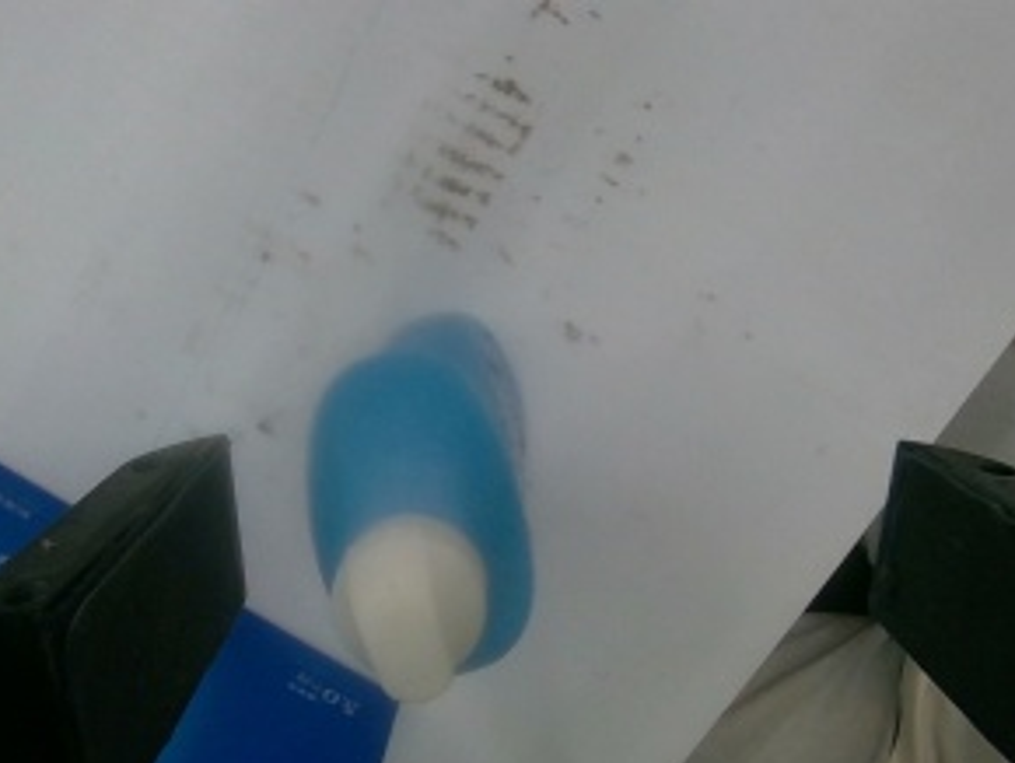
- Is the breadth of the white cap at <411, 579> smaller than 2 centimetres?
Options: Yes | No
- No
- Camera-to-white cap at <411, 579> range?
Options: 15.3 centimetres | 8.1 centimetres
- 15.3 centimetres
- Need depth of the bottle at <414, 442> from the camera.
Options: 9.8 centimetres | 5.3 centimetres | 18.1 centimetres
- 18.1 centimetres
